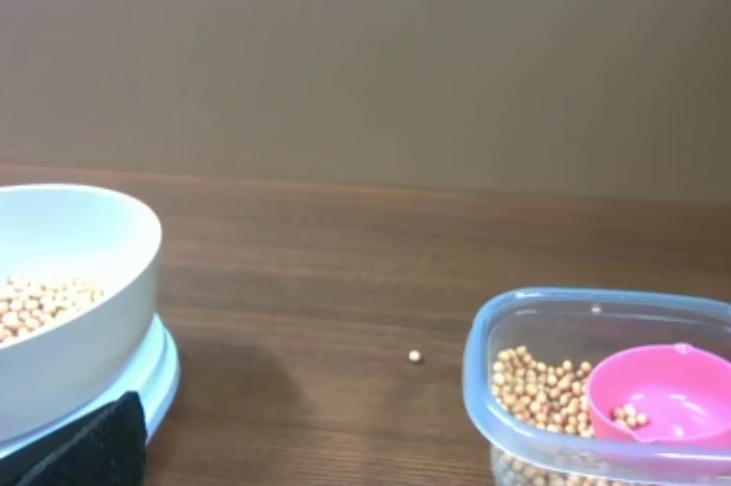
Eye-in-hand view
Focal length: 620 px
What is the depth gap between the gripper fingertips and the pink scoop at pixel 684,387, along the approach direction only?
about 0.175 m

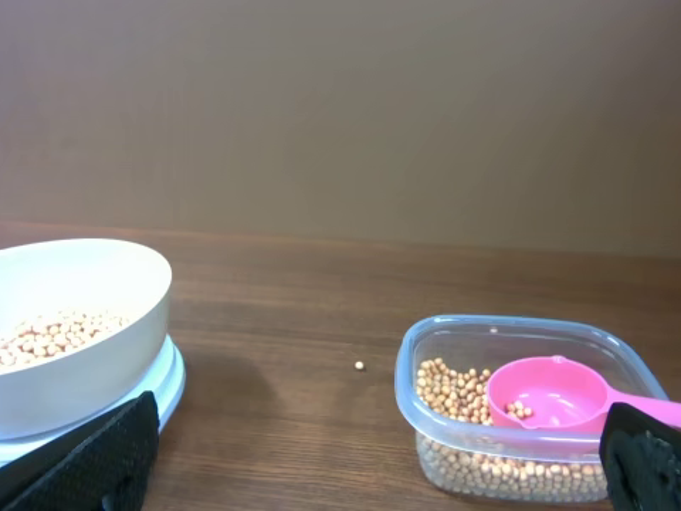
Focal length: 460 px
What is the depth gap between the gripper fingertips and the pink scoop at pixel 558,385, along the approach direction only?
about 0.175 m

